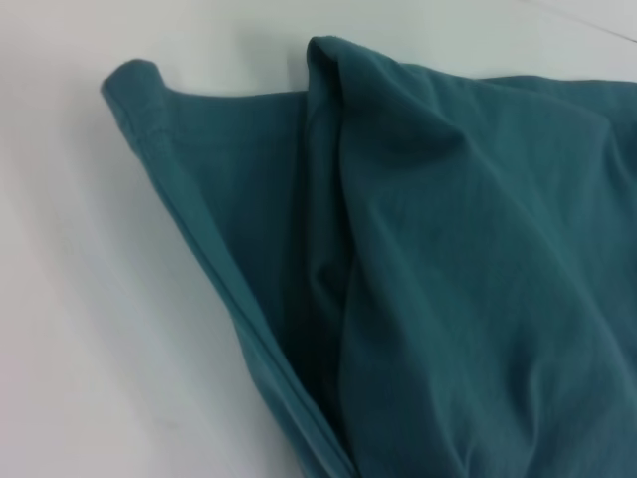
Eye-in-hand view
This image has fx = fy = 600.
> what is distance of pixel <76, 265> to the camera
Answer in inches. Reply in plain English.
The estimated depth of pixel <76, 265> from the camera is 7.4 inches.
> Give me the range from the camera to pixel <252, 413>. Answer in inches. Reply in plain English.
Looking through the camera, pixel <252, 413> is about 8.2 inches away.
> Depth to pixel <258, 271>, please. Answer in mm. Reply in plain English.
From where the picture was taken, pixel <258, 271> is about 222 millimetres away.
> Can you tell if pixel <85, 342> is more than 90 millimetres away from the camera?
Yes
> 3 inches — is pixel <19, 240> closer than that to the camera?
No
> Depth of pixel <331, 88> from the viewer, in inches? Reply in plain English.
Pixel <331, 88> is at a depth of 9.9 inches.
